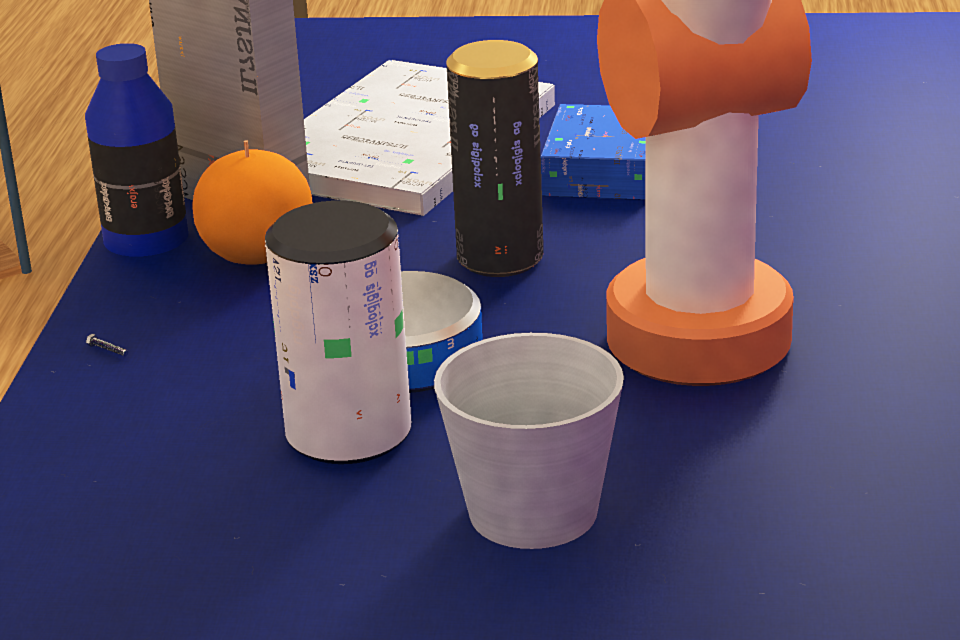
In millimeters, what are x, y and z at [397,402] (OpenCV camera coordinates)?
(-42, 42, 1011)

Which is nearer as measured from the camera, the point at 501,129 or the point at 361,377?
the point at 361,377

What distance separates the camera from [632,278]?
1.107 metres

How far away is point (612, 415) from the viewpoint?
92.2 centimetres

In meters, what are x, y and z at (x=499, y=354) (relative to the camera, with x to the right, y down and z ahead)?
(0.010, 0.017, 0.971)

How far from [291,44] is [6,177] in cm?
156.9

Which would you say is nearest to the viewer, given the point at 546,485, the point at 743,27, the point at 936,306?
the point at 546,485

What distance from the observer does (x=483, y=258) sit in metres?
1.183

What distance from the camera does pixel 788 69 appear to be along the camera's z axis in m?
1.005

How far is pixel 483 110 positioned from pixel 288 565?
1.053ft

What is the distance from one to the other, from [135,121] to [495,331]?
25.9cm

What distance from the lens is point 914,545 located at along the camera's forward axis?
3.059 ft

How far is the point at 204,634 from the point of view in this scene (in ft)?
2.938

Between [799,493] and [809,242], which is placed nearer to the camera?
[799,493]

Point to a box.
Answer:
[592, 156]

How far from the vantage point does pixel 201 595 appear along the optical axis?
3.024 ft

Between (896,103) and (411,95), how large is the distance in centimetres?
34.3

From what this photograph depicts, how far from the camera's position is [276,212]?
118.2 centimetres
